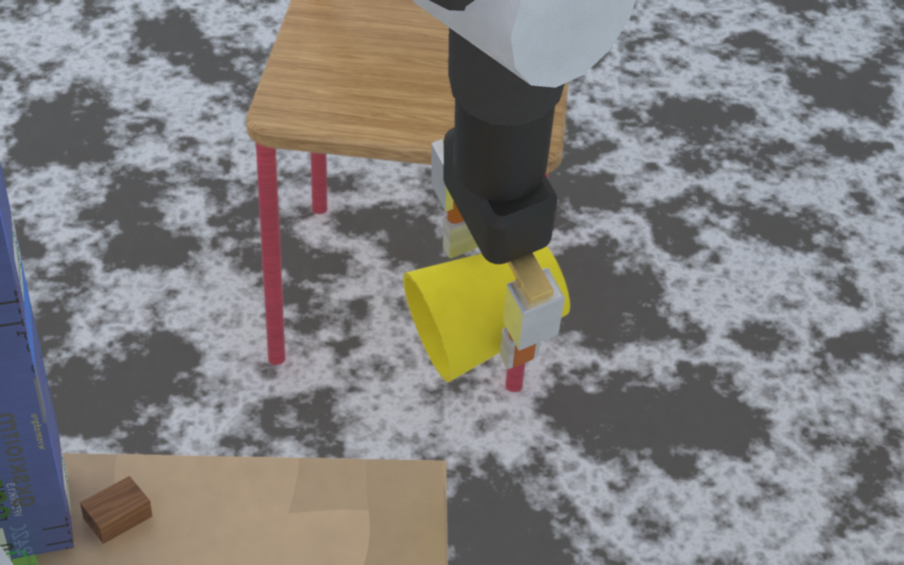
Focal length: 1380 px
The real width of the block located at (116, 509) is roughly 0.035 m.
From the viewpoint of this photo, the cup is 0.748 m away.
